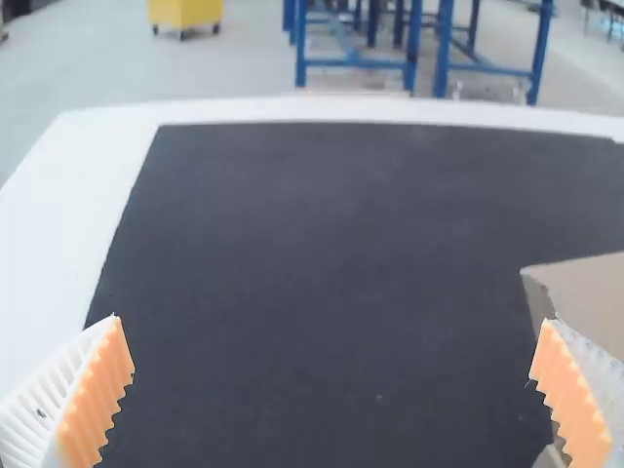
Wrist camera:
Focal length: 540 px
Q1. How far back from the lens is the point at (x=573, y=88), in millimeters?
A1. approximately 3783 millimeters

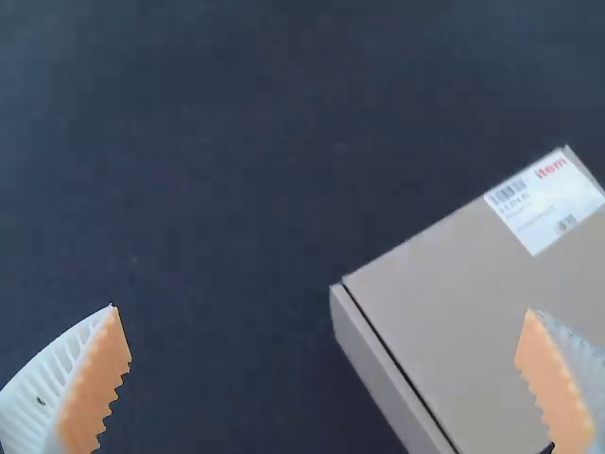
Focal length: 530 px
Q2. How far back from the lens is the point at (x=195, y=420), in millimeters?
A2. approximately 316 millimeters

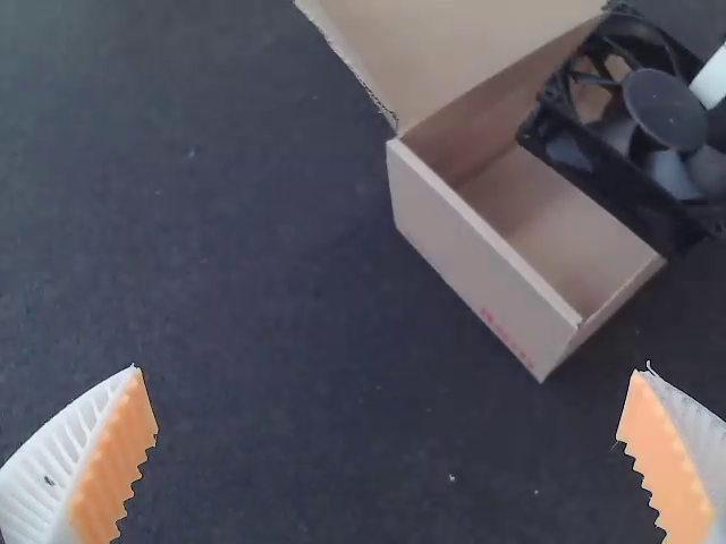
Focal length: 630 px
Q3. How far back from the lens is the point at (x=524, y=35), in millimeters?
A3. approximately 312 millimeters

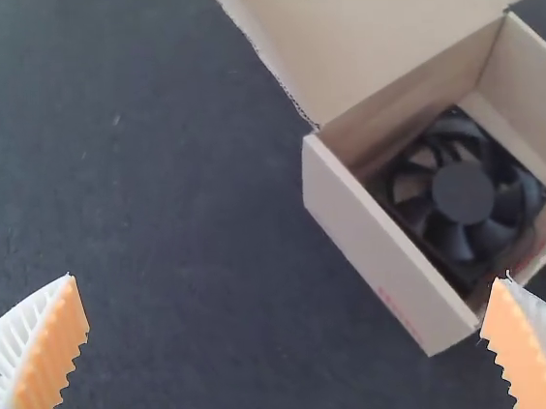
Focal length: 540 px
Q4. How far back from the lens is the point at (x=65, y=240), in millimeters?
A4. approximately 342 millimeters

